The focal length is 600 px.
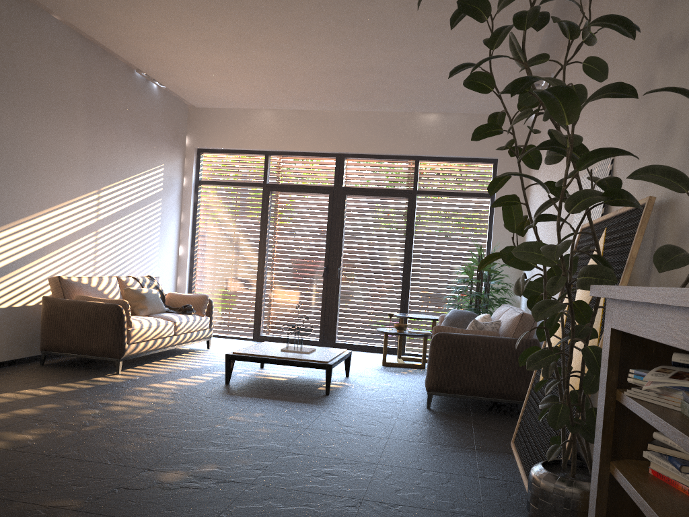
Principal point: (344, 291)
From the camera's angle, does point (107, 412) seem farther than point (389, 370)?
No

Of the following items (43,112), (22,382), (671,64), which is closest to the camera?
(671,64)

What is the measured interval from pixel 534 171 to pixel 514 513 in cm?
569

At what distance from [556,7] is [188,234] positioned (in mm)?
6088

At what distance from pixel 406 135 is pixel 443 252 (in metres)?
1.76

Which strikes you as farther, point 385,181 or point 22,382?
point 385,181

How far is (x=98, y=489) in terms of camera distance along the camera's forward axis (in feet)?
9.61

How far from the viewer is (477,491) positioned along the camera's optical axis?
10.8 feet

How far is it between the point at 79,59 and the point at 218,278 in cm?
376

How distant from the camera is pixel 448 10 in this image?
5033 millimetres

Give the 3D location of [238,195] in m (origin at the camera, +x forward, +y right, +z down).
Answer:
(9.24, -1.64, -1.48)

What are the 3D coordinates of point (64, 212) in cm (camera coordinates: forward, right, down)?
(650, -305, -86)

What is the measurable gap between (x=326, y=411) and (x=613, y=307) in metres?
3.32

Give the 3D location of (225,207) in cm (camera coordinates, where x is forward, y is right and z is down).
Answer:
(928, -185, -130)

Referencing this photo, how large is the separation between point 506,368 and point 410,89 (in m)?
3.82

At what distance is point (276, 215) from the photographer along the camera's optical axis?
913 centimetres

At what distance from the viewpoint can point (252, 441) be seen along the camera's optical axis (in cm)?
392

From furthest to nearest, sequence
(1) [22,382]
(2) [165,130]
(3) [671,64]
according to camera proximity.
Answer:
1. (2) [165,130]
2. (1) [22,382]
3. (3) [671,64]

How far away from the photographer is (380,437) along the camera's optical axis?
4.24 m

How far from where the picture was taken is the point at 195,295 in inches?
307

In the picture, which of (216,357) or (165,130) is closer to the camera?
(216,357)

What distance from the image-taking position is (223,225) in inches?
366

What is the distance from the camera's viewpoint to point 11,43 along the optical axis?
18.2 ft
